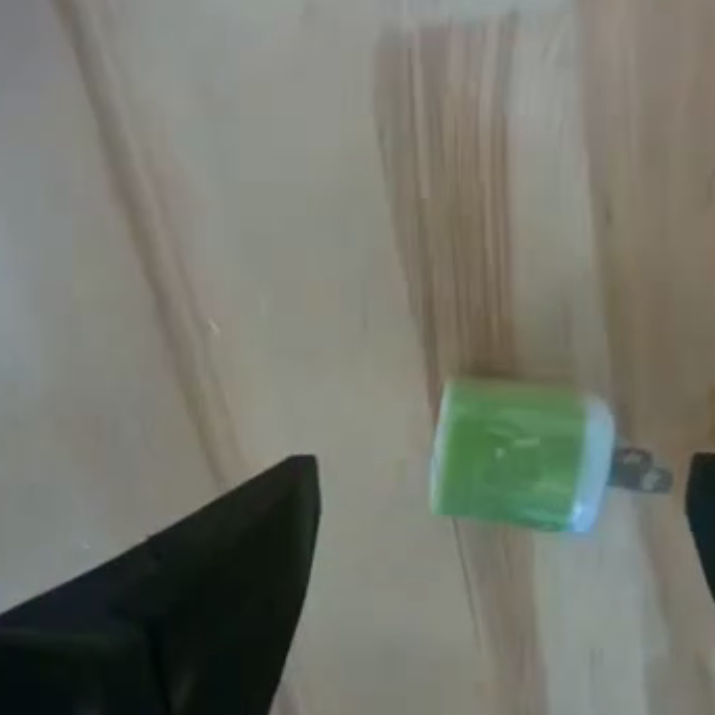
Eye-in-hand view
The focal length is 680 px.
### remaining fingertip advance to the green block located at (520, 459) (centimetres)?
3.5 cm

